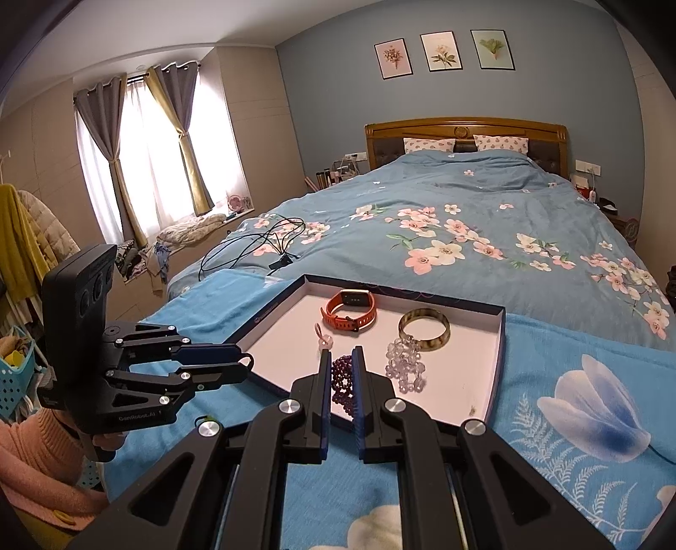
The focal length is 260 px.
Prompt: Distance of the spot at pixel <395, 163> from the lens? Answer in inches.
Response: ~69.5 in.

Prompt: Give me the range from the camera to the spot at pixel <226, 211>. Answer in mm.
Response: ~2399 mm.

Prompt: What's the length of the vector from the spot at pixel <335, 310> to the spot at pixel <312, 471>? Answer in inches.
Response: ~8.9 in.

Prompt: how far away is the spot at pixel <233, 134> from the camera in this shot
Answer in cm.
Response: ~202.0 cm.

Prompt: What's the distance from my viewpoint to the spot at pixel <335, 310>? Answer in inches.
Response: ~14.5 in.

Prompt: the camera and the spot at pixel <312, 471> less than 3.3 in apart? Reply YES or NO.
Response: NO.

